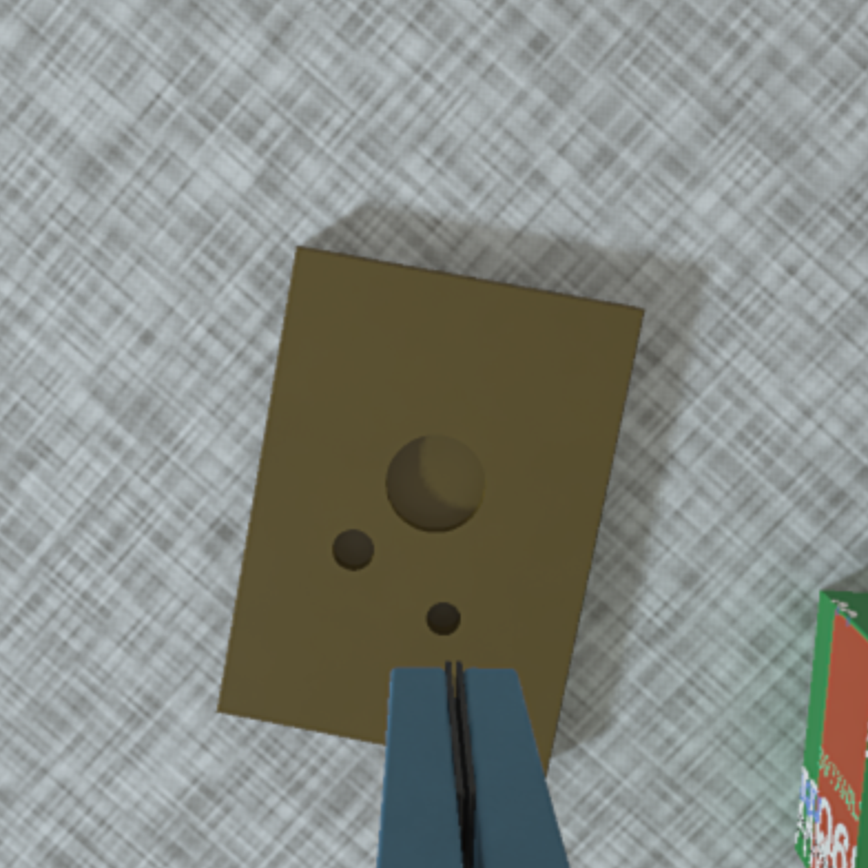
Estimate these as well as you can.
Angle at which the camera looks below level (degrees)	80°
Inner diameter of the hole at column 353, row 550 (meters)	0.01 m
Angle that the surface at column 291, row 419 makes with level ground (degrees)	0°
